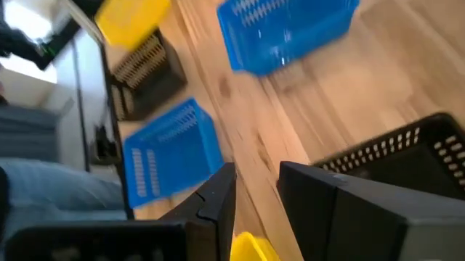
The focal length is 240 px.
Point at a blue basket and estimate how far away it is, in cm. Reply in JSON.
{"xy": [275, 29], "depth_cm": 33.9}
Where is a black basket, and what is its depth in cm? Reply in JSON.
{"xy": [147, 76], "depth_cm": 46.1}
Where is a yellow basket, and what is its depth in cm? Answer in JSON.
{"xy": [115, 17], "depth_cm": 50.8}
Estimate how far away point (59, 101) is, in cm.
235.7
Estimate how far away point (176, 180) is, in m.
0.375
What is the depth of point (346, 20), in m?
0.254
